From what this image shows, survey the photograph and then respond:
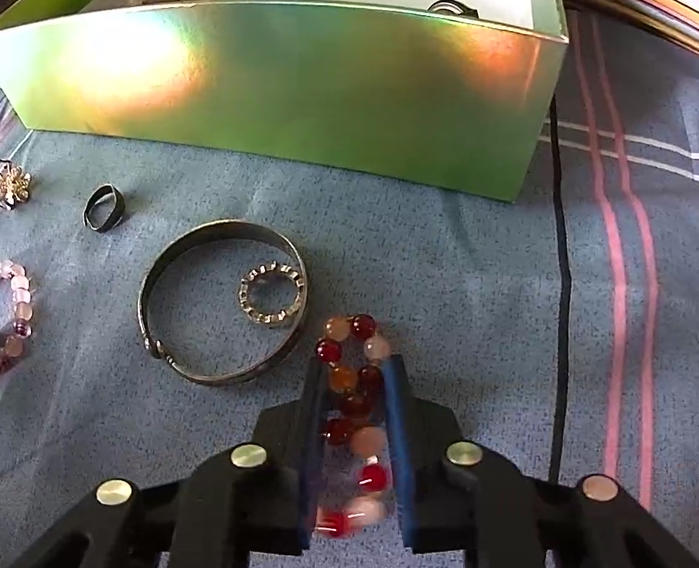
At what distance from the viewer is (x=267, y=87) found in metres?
0.143

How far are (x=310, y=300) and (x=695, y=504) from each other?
0.492 ft

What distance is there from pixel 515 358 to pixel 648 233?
0.251ft

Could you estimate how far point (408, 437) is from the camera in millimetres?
86

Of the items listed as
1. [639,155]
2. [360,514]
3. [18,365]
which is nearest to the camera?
[360,514]

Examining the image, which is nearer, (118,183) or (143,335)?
(143,335)

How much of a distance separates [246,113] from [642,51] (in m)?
0.239

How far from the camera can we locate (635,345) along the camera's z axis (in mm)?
127

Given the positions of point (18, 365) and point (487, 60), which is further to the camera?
point (18, 365)

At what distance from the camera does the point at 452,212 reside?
16.1cm

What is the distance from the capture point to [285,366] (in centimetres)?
13.5

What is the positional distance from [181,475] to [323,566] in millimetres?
49

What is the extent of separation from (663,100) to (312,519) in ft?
0.843

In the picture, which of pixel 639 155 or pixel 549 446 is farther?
pixel 639 155

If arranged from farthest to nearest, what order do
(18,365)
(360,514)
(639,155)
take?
(639,155)
(18,365)
(360,514)

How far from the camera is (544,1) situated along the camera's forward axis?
0.133m

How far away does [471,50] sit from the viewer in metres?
0.109

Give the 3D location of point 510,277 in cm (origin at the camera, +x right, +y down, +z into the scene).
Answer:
(5.4, -0.2, 14.4)

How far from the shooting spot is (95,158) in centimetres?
18.9

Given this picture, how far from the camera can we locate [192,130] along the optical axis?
0.571ft

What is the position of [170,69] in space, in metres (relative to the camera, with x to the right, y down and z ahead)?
(-0.068, -0.080, 0.144)

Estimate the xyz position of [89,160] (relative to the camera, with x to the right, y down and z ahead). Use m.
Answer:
(-0.130, -0.059, 0.189)

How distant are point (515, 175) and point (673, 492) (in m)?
0.124
